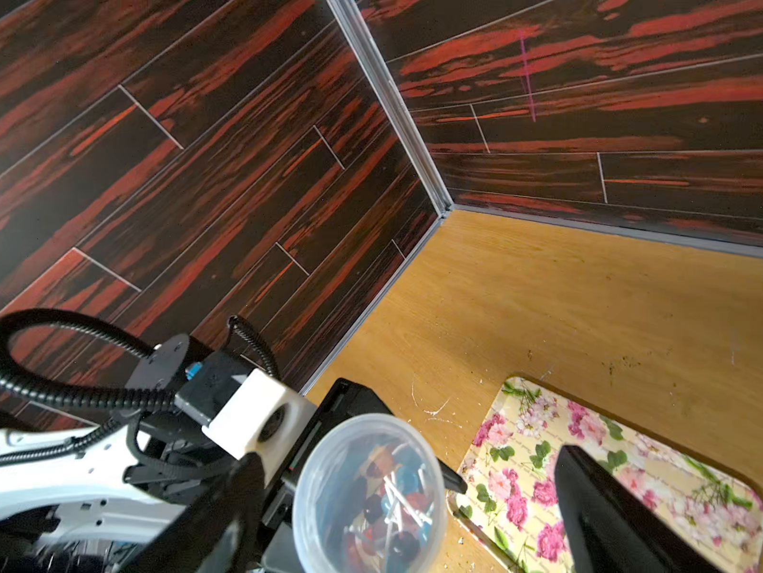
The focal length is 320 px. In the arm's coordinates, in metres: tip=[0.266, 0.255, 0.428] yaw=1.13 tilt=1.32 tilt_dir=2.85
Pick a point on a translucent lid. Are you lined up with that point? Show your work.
Translucent lid: pixel (381, 520)
Where the gripper would land if it went straight down: (443, 493)
Error right in the picture ≈ -0.025 m
Error up in the picture ≈ -0.005 m
Picture right, in the arm's axes = (cos(yaw), sin(yaw)) = (cos(1.13), sin(1.13)) = (0.427, 0.904)
Picture up, in the arm's axes = (-sin(yaw), cos(yaw)) = (-0.904, 0.427)
Move = error right × picture right + error up × picture up = -0.025 × (0.427, 0.904) + (-0.005) × (-0.904, 0.427) = (-0.006, -0.025) m
New position = tip + move = (0.266, 0.255) + (-0.006, -0.025) = (0.260, 0.230) m
Distance to move = √((-0.006)² + (-0.025)²) = 0.026 m
Lined up (within 0.02 m)? 0.026 ≥ 0.02, so no
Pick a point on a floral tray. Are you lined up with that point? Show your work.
Floral tray: pixel (705, 504)
Where the gripper would land if it went straight down: (443, 493)
Error right in the picture ≈ 0.138 m
Error up in the picture ≈ 0.065 m, after correcting for the viewing angle (in raw pixels, the point is below the landing spot)
Picture right, in the arm's axes = (cos(yaw), sin(yaw)) = (cos(1.13), sin(1.13)) = (0.427, 0.904)
Picture up, in the arm's axes = (-sin(yaw), cos(yaw)) = (-0.904, 0.427)
Move = error right × picture right + error up × picture up = 0.138 × (0.427, 0.904) + 0.065 × (-0.904, 0.427) = (0.000, 0.153) m
New position = tip + move = (0.266, 0.255) + (0.000, 0.153) = (0.266, 0.408) m
Distance to move = √(0.000² + 0.153²) = 0.153 m
Lined up (within 0.02 m)? 0.153 ≥ 0.02, so no
